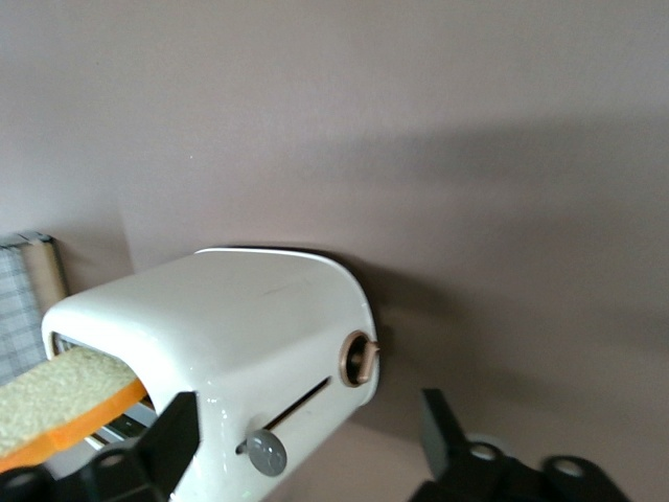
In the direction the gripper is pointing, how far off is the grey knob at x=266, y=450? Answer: Looks like 3.9 cm.
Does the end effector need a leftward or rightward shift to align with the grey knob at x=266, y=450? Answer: Left, that's it.
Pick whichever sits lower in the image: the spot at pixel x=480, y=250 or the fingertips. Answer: The fingertips are lower in the image.
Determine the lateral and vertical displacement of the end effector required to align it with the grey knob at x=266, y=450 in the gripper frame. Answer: Shift 2.7 cm to the left and 5.1 cm down.
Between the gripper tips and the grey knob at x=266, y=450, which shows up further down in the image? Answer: The grey knob at x=266, y=450 is further down in the image.
